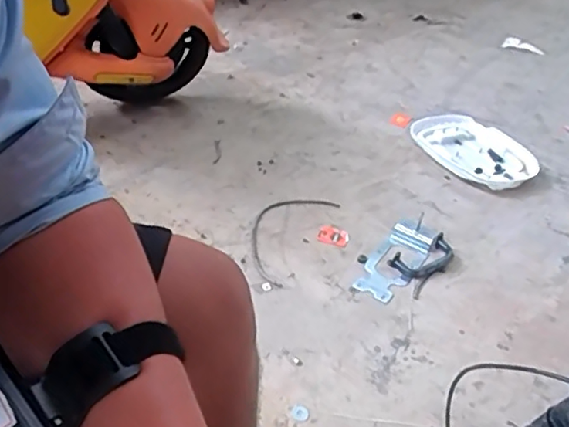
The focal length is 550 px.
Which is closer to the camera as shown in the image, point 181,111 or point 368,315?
point 368,315

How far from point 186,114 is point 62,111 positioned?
54.64 inches

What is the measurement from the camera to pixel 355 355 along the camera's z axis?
1.025 meters

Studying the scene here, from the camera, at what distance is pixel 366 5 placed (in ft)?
7.961

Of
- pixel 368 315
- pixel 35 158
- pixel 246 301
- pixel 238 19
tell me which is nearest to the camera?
pixel 35 158

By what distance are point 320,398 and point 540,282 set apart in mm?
620

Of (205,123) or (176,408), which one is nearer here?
(176,408)

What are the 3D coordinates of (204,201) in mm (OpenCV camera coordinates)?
(-194, -28, 1344)

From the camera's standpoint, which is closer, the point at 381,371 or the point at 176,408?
the point at 176,408

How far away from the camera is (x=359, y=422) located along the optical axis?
0.909 metres

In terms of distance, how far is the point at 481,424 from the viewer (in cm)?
93.4

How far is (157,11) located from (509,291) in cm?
106.9

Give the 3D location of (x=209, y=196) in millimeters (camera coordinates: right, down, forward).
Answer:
(-184, -42, 1354)

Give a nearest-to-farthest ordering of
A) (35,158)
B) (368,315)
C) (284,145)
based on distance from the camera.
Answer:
1. (35,158)
2. (368,315)
3. (284,145)

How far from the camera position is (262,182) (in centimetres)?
142.8

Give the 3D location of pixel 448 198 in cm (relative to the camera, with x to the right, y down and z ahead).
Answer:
(43.2, -4.1, 146.0)

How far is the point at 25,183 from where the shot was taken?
303mm

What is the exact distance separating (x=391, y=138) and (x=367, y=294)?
0.660 meters

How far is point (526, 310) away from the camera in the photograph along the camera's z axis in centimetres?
113.3

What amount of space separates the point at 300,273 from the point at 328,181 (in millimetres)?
367

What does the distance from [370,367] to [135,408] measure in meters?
0.771

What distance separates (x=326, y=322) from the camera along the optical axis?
1.080 metres

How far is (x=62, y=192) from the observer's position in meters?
0.332
